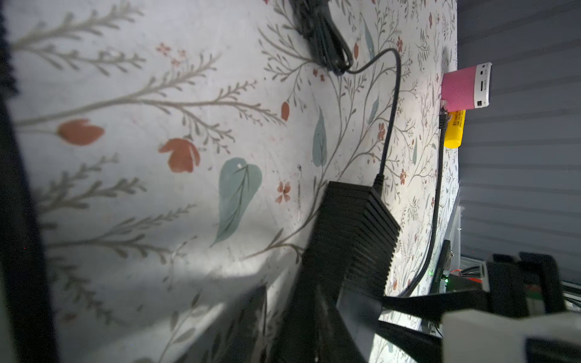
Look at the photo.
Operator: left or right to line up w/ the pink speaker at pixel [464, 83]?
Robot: right
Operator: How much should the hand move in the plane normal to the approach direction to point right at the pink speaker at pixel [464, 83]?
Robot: right by 27.6 centimetres / up by 7.3 centimetres
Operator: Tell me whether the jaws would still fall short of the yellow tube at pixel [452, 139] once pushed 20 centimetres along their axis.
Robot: yep
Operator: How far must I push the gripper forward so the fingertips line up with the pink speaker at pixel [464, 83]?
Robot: 28.2 centimetres
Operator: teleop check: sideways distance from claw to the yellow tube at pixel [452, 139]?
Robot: right by 28.9 centimetres
